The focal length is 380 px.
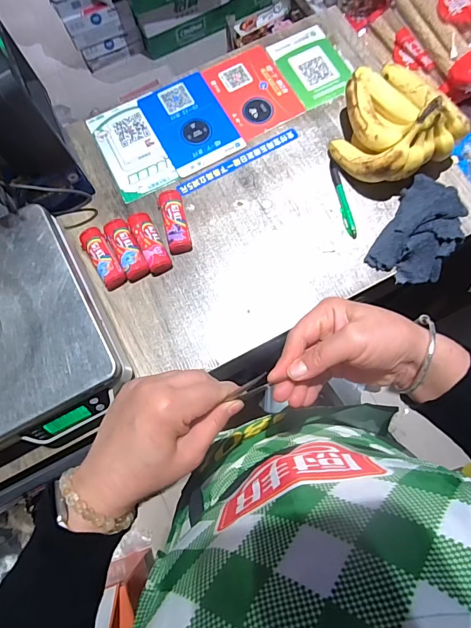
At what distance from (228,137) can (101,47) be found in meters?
1.49

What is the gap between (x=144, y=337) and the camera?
22.25 inches

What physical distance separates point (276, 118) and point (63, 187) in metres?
0.36

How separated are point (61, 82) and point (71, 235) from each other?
1.56 m

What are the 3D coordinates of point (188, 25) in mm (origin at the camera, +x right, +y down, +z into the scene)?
(-208, -1281, 1722)

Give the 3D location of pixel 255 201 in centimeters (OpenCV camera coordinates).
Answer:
(3.1, -17.9, 61.2)

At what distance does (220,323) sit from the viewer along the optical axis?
56.5cm

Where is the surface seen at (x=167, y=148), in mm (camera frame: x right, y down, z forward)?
(-112, -275, 641)

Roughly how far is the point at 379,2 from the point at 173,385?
31.64 inches

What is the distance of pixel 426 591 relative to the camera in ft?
0.54

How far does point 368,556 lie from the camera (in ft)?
0.61

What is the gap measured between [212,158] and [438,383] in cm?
49.0

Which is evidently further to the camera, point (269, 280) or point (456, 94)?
point (456, 94)

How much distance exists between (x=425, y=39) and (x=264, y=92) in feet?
0.95

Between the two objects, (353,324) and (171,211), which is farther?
(171,211)

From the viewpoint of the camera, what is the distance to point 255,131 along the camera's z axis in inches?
25.28

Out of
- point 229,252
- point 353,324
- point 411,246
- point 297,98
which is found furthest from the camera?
point 297,98

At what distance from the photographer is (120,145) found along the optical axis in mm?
647

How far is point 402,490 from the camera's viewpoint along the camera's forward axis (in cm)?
22.7

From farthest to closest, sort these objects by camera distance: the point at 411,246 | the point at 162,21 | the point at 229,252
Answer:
the point at 162,21, the point at 229,252, the point at 411,246

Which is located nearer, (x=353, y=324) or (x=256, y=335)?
(x=353, y=324)

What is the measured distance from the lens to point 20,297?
487 mm

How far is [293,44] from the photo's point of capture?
0.69 meters
